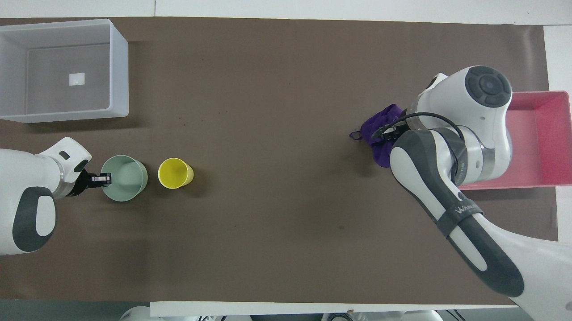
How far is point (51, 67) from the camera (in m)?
0.877
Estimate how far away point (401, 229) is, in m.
0.840
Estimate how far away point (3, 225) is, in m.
0.475
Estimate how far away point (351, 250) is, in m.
0.834
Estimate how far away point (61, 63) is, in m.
0.878
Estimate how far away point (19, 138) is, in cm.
85.0
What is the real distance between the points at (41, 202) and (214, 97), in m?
0.479
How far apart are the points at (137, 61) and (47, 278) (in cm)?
64.1
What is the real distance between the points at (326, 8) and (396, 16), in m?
0.205
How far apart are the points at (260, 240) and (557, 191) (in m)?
0.835
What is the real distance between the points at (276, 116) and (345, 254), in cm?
43.0
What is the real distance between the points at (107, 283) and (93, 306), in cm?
100.5
